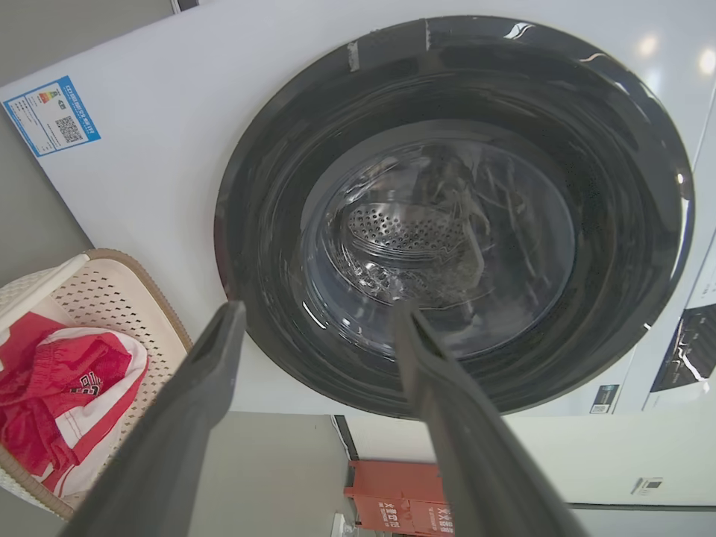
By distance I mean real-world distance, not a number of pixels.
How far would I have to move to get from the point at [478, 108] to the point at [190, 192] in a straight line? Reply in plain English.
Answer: distance from the point at [478, 108] to the point at [190, 192] is roughly 32.1cm
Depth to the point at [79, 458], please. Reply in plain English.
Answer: The picture puts the point at [79, 458] at a depth of 37.8cm.
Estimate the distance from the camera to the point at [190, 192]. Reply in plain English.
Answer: The point at [190, 192] is at a depth of 41.1cm.
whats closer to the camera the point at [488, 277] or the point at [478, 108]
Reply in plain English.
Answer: Of the point at [488, 277] and the point at [478, 108], the lower depth value goes to the point at [478, 108].
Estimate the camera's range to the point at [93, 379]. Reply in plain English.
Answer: The point at [93, 379] has a depth from the camera of 42.3cm.
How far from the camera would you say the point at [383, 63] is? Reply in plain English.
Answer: The point at [383, 63] is at a depth of 29.6cm.
